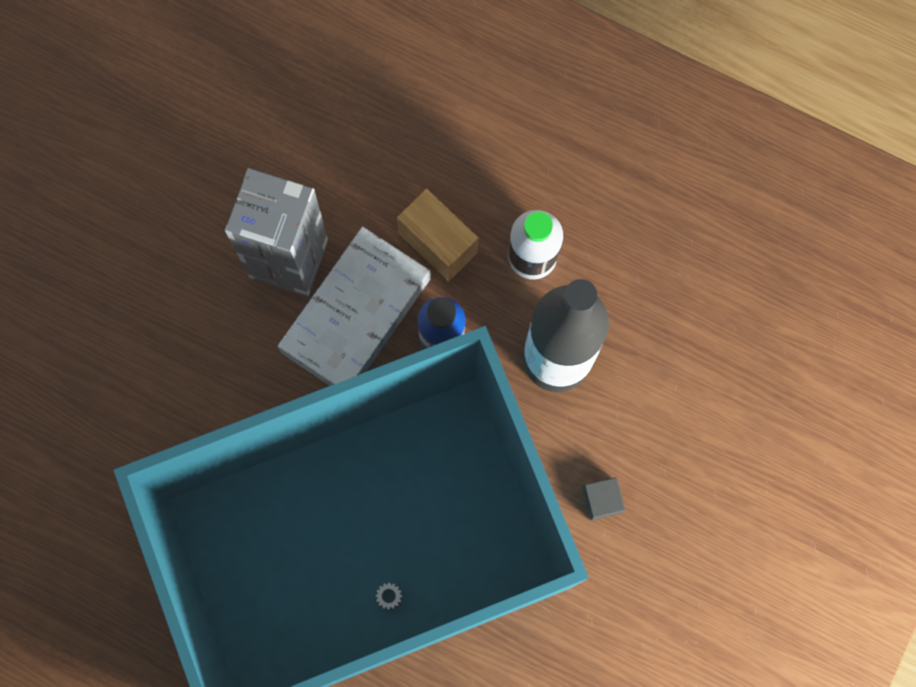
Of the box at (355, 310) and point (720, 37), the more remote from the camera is point (720, 37).
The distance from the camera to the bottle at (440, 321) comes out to 1.55 m.
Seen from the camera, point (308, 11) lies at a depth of 1.76 m.
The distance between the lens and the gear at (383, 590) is 1.60 m.
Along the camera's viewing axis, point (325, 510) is 1.63 m out.
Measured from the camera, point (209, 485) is 1.64 m away.
